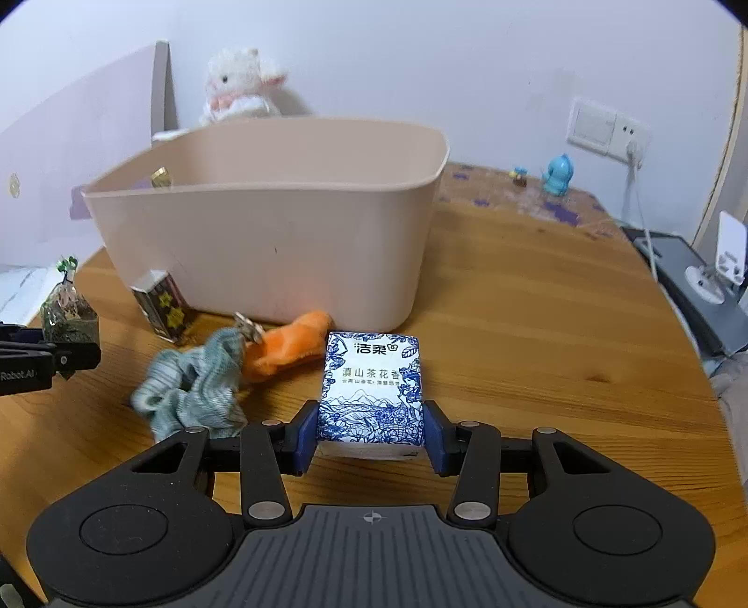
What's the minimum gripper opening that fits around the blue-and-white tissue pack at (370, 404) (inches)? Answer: 1.6 inches
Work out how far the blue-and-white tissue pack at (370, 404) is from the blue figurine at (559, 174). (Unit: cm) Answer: 52.3 centimetres
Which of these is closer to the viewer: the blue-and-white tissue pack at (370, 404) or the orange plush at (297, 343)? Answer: The blue-and-white tissue pack
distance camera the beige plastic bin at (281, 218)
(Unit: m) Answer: 0.174 metres
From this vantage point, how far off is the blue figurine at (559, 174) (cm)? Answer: 46.2 centimetres
